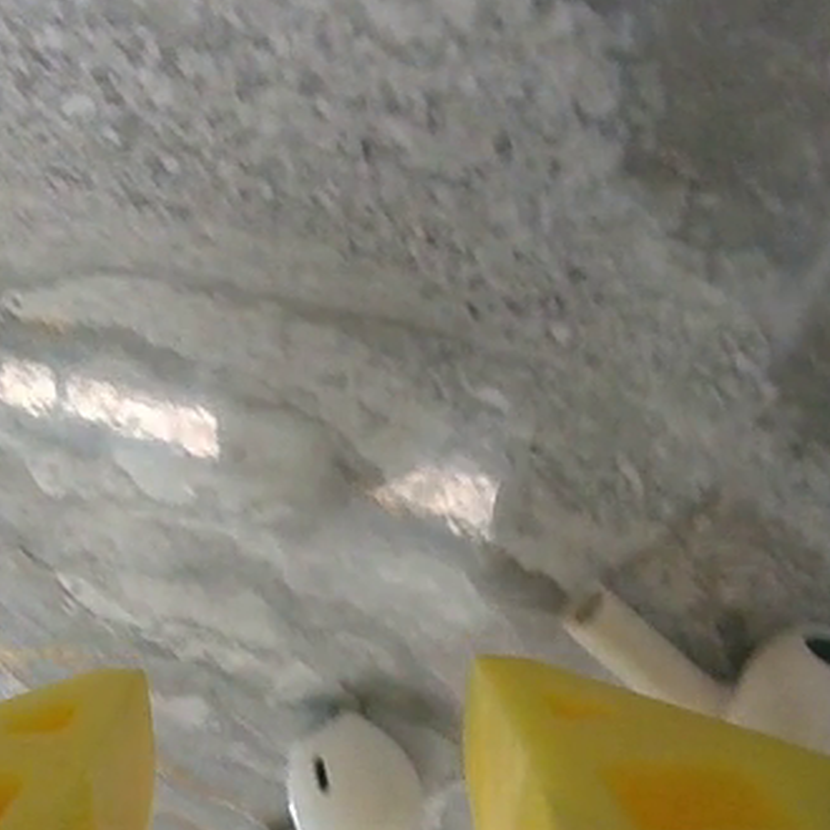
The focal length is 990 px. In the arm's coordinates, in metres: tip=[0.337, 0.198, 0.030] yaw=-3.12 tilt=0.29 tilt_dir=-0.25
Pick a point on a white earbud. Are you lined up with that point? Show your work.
White earbud: at (353, 778)
Spot straight below the gripper: (349, 602)
Offset right in the picture ≈ 0.002 m
Offset up in the picture ≈ -0.019 m
Picture right, in the arm's axes = (cos(yaw), sin(yaw)) = (cos(-3.12), sin(-3.12)) = (-1.000, -0.022)
Picture up, in the arm's axes = (-sin(yaw), cos(yaw)) = (0.022, -1.000)
Move = offset right × picture right + offset up × picture up = 0.002 × (-1.000, -0.022) + (-0.019) × (0.022, -1.000) = (-0.002, 0.019) m
Target = tip + move = (0.337, 0.198) + (-0.002, 0.019) = (0.335, 0.217) m
Length of the move = √((-0.002)² + 0.019²) = 0.019 m
Lined up (within 0.02 m)? 0.019 < 0.02, so yes
